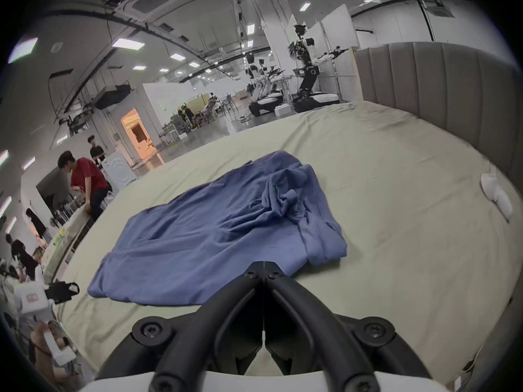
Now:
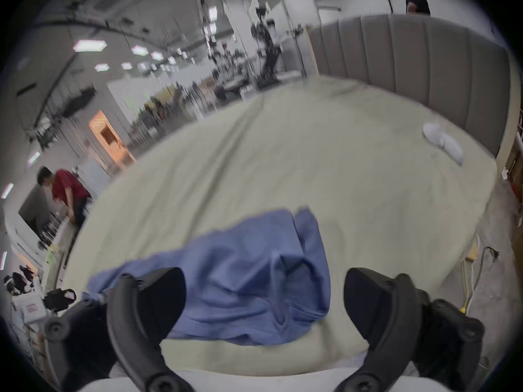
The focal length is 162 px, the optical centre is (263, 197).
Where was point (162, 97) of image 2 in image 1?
[196, 104]
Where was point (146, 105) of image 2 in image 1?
[180, 110]
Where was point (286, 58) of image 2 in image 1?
[322, 80]
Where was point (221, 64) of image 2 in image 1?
[257, 79]
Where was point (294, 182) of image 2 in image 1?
[366, 239]
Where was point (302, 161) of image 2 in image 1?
[371, 211]
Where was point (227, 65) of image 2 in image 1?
[263, 82]
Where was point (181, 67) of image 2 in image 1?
[217, 78]
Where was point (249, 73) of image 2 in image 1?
[284, 91]
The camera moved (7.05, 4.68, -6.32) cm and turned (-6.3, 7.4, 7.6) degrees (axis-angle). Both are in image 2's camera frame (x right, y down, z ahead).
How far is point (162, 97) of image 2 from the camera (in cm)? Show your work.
In image 1: (196, 104)
Lens distortion: too large to triangulate
Estimated depth: about 509.2 cm
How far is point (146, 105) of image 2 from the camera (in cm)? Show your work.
In image 1: (180, 110)
Lens distortion: too large to triangulate
Estimated depth: about 502.0 cm
